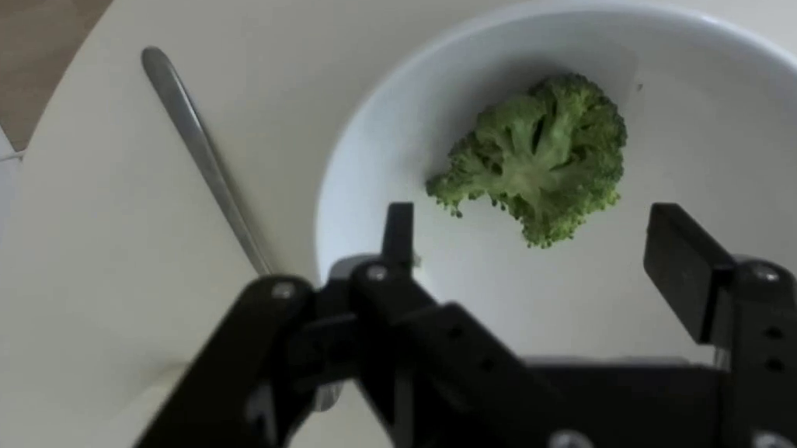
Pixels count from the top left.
Would the green broccoli go between two walls 10 centimeters apart? Return a boolean.
true
What's the range from the camera to the white bowl? I need it in centimeters. Roughly is fine.
18 centimeters
